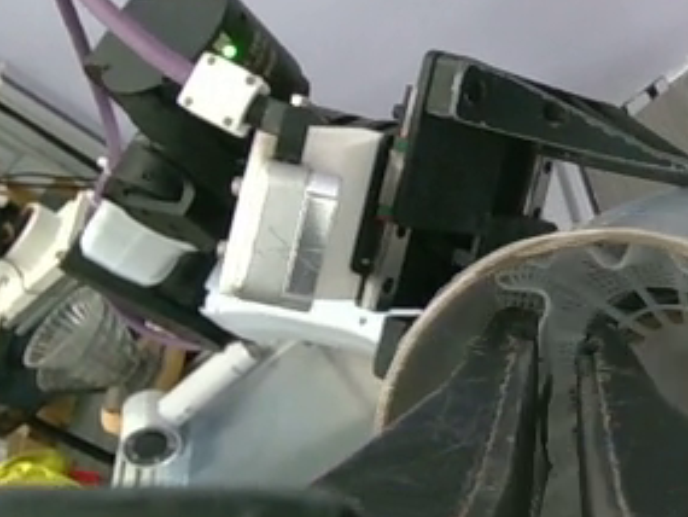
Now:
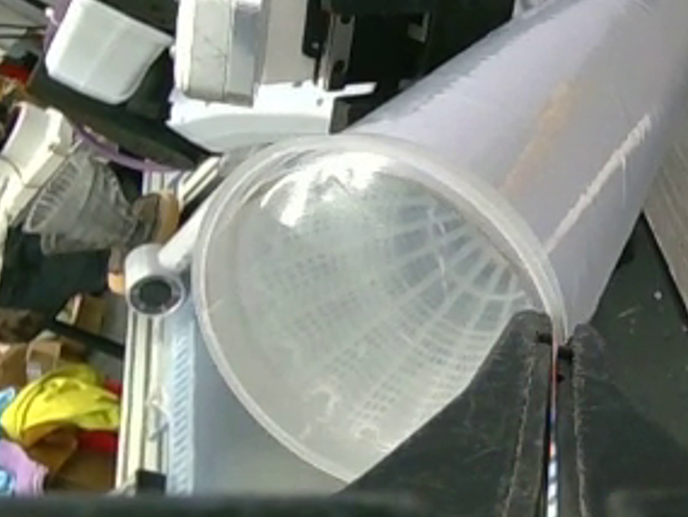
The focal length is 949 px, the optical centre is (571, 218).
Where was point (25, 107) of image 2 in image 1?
[38, 209]
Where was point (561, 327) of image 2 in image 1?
moved
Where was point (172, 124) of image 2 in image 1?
[205, 311]
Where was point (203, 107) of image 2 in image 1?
[245, 304]
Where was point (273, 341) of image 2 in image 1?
out of view
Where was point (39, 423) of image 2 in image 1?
out of view
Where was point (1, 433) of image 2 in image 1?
out of view
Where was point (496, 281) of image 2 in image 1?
out of view
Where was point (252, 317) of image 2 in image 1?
out of view
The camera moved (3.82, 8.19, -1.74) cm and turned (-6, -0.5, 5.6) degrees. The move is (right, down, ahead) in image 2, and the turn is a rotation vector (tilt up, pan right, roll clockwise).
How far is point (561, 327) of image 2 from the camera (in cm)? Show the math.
In image 1: it moved, so can't triangulate
Depth by eye ≈ 13.9 cm
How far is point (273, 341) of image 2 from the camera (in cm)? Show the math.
In image 1: out of view, so can't triangulate
Depth by eye ≈ 17.3 cm
